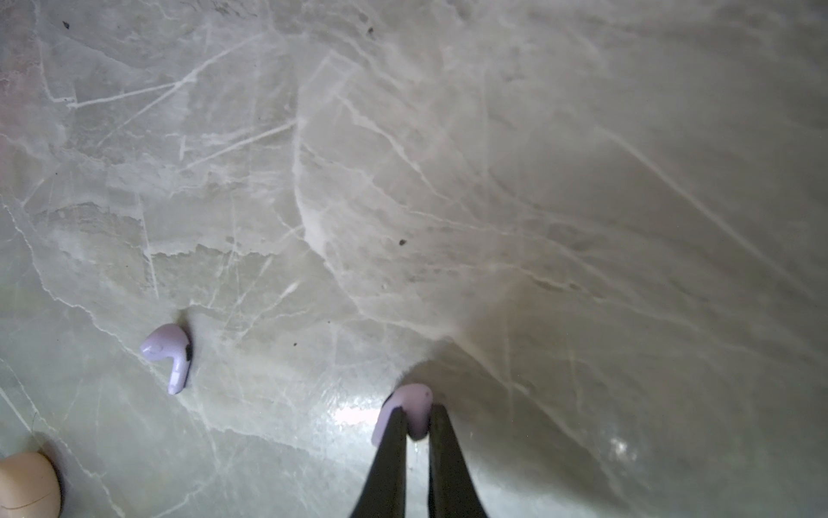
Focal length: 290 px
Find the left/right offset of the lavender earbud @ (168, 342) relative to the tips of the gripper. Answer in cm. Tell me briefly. Just about 11.3 cm left.
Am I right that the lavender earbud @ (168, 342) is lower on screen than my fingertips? No.
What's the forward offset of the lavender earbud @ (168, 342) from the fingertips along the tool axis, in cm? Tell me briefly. 4.0 cm forward.
